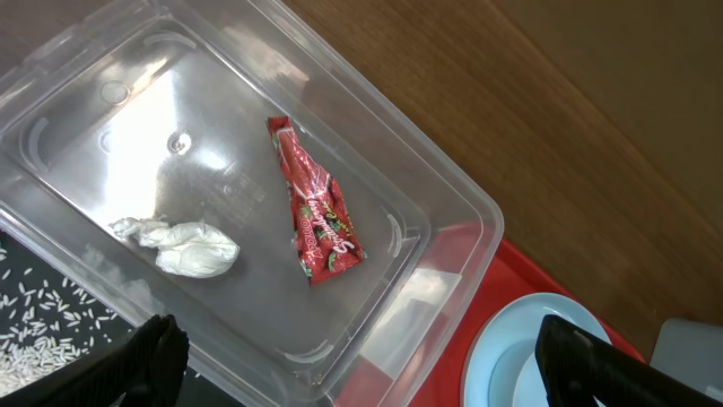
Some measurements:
(1) Relative to the TCP, is the red snack wrapper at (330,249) off to the right? Return a boolean.
Solution: False
(2) Give the lateral move that would center the gripper on the white tissue. Report lengths in inches.
Solution: From here, 4.4 inches left.
(3) How far should the end effector advance along its axis to be level with the white tissue (inches)?
Solution: About 5.4 inches along the axis.
